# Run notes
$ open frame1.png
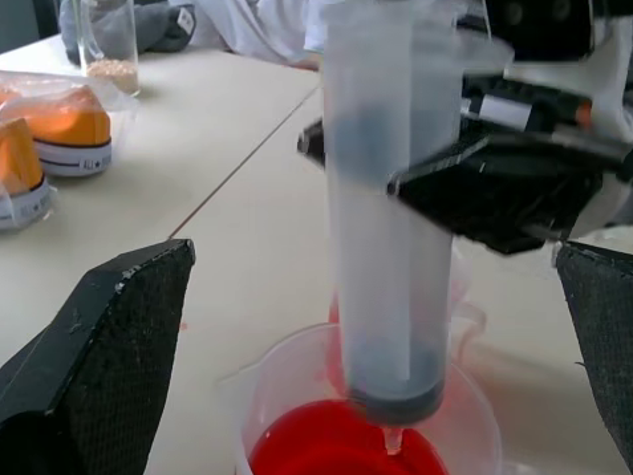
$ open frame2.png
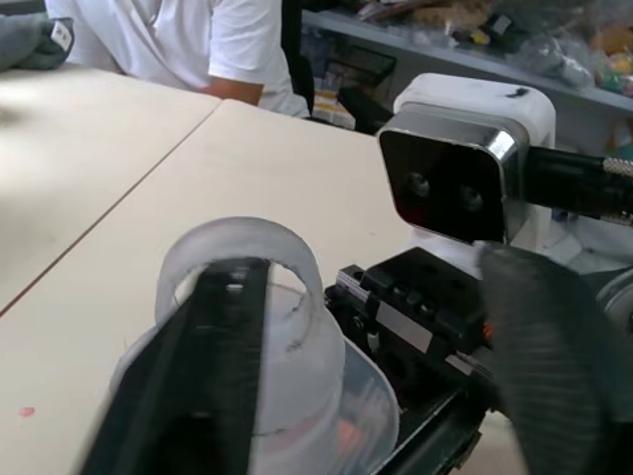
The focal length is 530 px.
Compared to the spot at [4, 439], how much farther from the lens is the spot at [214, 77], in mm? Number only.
673

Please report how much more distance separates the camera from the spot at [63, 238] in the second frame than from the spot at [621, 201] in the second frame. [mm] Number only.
255

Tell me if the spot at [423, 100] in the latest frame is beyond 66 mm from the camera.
yes

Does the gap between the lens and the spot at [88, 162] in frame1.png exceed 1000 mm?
no

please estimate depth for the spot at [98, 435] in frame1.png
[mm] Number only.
65

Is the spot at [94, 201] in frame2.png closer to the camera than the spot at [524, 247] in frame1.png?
no

